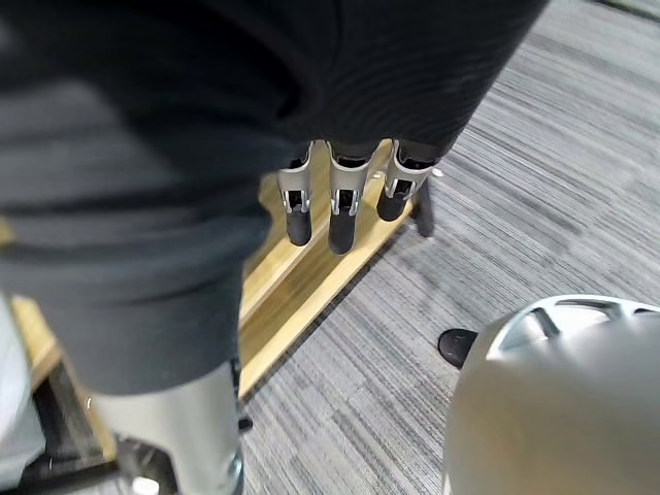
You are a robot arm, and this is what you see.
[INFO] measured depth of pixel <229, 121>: 4.6 centimetres
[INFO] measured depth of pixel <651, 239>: 47.9 centimetres
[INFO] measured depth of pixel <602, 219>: 51.2 centimetres
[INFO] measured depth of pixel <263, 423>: 61.8 centimetres
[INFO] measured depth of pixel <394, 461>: 52.4 centimetres
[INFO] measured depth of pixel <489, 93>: 64.2 centimetres
